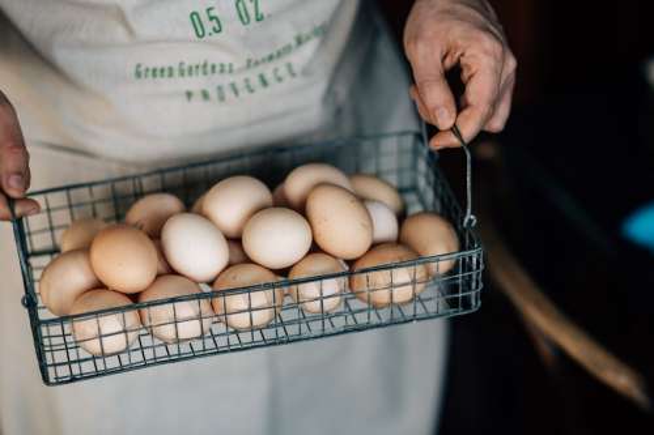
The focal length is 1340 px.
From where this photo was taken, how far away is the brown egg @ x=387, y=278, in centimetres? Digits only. 93.7
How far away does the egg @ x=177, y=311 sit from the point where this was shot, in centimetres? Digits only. 90.6
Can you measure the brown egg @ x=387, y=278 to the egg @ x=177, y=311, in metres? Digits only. 0.149
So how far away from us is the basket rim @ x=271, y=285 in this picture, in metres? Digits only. 0.881
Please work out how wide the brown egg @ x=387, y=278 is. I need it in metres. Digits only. 0.041
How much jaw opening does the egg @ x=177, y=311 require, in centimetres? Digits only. 4.4
